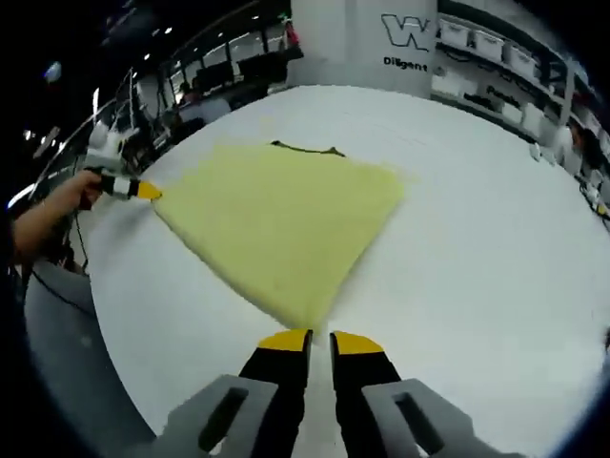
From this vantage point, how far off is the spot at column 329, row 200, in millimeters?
214
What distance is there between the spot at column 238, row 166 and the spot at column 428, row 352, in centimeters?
34.1
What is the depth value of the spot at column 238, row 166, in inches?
11.6
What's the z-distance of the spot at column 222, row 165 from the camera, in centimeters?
30.9
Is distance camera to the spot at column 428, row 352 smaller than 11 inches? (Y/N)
Y
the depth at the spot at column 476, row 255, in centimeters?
15.7
